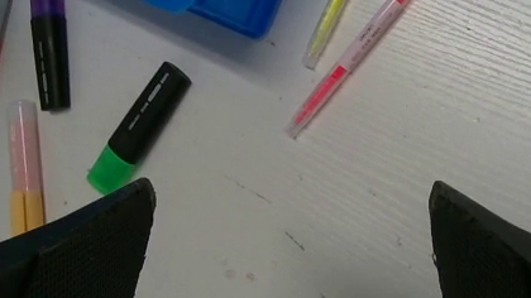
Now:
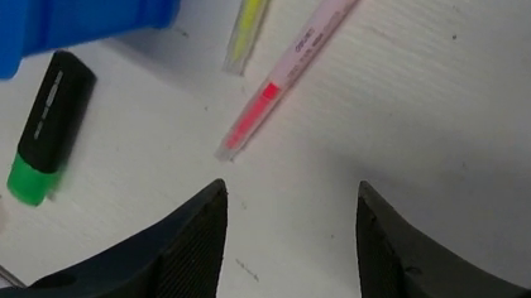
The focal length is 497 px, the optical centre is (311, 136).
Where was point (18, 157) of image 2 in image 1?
[107, 149]
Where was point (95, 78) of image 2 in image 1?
[190, 83]
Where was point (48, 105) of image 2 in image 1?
[149, 100]
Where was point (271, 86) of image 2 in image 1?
[339, 68]
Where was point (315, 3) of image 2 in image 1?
[373, 14]
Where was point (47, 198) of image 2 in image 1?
hidden
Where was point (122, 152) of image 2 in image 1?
[199, 143]
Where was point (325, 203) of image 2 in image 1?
[370, 166]
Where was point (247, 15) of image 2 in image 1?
[324, 23]
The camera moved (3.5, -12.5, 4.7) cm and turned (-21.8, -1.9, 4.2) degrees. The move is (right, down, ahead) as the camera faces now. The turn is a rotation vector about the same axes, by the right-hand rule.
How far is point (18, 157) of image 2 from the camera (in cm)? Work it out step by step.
Match in image 1: (107, 149)
Lens distortion: small
Corrected for the turn = (107, 149) rotated by (21.8, 1.9, -4.2) degrees = (109, -31)
Disparity in y = -31 - 157 = -188 px
Pixels from centre = -31 - 136 = -167 px
Depth = (focal length * move down - pixels from centre * move ahead) / disparity = (497 * (-12.5) - (-167) * 4.7) / (-188) = (-6212.5 - (-784.9)) / (-188) = -5427.6 / (-188) = 28.9 cm
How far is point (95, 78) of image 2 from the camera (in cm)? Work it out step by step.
Match in image 1: (190, 83)
Lens distortion: small
Corrected for the turn = (190, 83) rotated by (21.8, 1.9, -4.2) degrees = (183, -115)
Disparity in y = -115 - 78 = -193 px
Pixels from centre = -115 - 136 = -251 px
Depth = (focal length * move down - pixels from centre * move ahead) / disparity = (497 * (-12.5) - (-251) * 4.7) / (-193) = (-6212.5 - (-1179.7)) / (-193) = -5032.8 / (-193) = 26.1 cm
